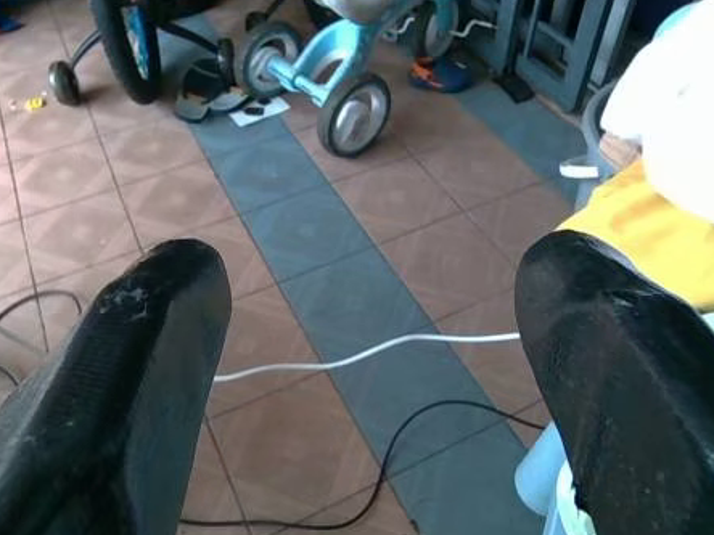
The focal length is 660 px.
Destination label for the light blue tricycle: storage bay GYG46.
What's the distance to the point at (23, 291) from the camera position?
Roughly 105.3 cm.
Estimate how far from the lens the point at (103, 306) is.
Roughly 7.3 cm.
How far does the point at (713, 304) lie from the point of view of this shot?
Roughly 26.4 cm.
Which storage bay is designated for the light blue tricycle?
The designated storage bay is GYG46.
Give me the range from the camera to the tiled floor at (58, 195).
Roughly 119.2 cm.
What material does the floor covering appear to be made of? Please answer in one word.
Tile
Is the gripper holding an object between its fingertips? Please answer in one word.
No
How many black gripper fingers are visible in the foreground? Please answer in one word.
Two
